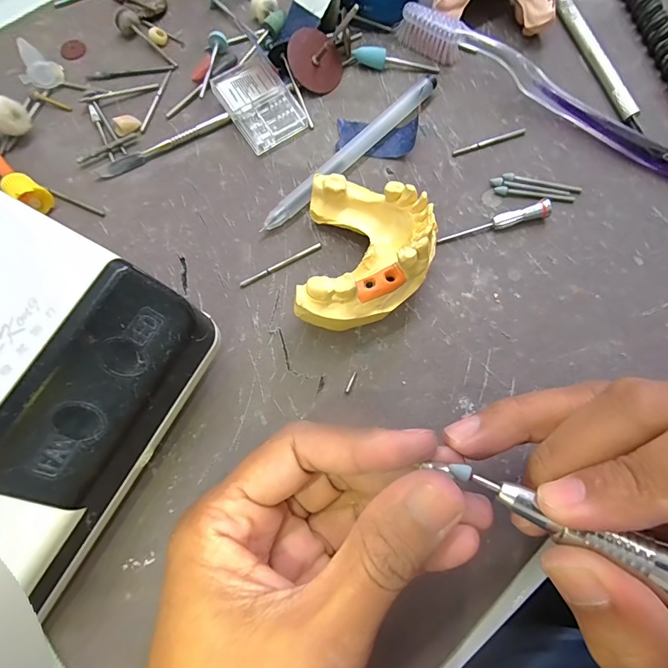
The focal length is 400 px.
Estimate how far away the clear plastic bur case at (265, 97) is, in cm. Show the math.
Edge pixels: (236, 68), (286, 142)
Actual size across the line of sight ≈ 4.8 cm
Size in pixels = √((286 − 236)² + (142 − 68)²) = 89 px
Distance = focal length × actual size / size in pixels = 400 × 4.8 / 89 = 21.6 cm
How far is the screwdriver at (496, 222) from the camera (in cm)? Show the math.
Edge pixels: (438, 244), (552, 206)
Actual size across the line of sight ≈ 6.0 cm
Size in pixels = √((552 − 438)² + (244 − 206)²) = 120 px
Distance = focal length × actual size / size in pixels = 400 × 6.0 / 120 = 20.0 cm
